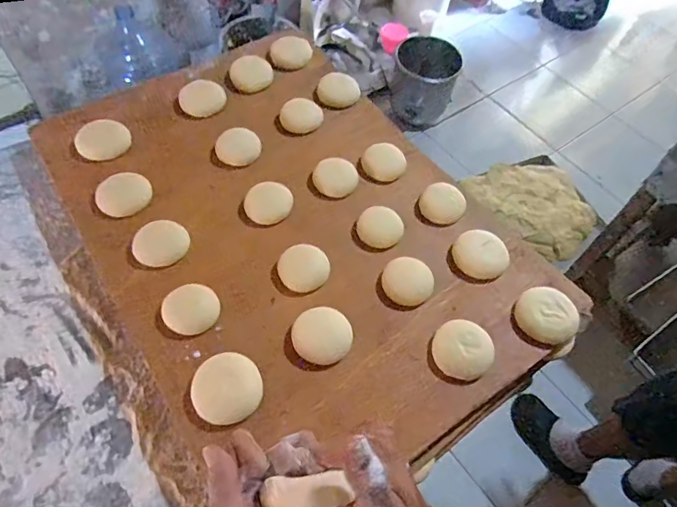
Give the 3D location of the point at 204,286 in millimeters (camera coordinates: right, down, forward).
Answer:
(-143, 35, 517)

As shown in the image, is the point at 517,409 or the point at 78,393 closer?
the point at 78,393

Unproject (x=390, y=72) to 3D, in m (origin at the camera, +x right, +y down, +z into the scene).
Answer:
(0.240, -0.830, 2.221)

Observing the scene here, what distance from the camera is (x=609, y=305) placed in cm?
145.9

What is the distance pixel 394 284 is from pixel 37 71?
183.2cm

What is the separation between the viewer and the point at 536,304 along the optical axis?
515 millimetres

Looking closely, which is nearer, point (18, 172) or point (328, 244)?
point (328, 244)

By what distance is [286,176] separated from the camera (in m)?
0.623

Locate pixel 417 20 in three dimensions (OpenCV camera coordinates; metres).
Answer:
(0.414, -1.225, 2.548)

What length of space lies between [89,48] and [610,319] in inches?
77.99

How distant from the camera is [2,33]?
168.0 cm

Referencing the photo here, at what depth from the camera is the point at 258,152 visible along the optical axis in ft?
2.104

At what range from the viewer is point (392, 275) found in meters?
0.533

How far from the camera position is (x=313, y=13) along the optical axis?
6.727ft

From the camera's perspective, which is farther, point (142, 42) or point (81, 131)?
point (142, 42)

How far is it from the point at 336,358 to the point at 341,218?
179 millimetres

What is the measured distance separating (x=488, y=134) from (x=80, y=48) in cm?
156.6

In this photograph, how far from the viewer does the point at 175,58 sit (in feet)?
6.167

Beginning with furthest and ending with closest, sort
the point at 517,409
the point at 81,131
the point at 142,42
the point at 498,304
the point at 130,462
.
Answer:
the point at 142,42 > the point at 517,409 > the point at 81,131 > the point at 498,304 > the point at 130,462

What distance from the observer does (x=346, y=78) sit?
0.701m

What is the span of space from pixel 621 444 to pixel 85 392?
4.117 feet

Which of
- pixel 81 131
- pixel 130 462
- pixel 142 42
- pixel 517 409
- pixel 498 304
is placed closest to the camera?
pixel 130 462

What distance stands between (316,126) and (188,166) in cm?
18.1
